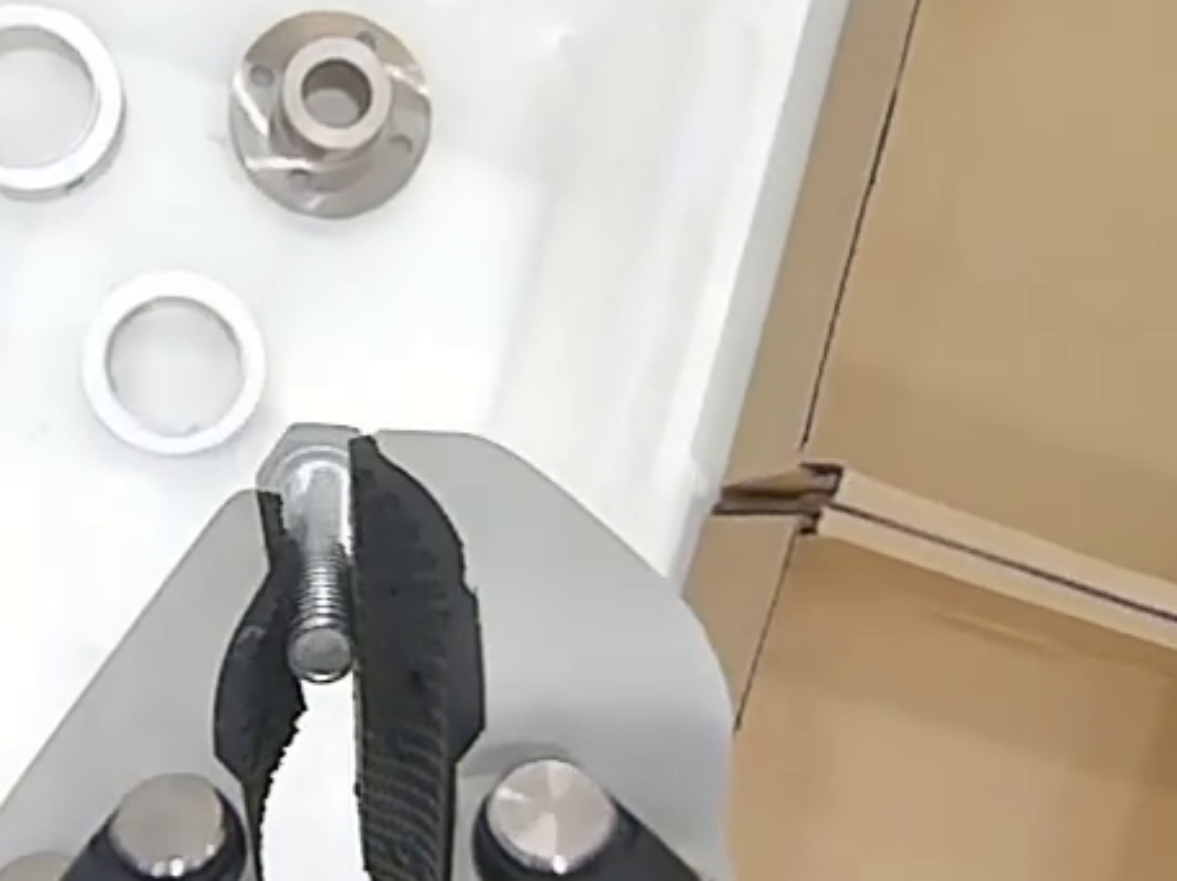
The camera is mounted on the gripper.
Q1. Placing a thin print of this photo face down on a lightbox and looking down through the paper, which side would the flanged hub appear on: right or left?
A1. right

Q2. Which side of the image centre has room free of the flanged hub, left or right?
A2. right

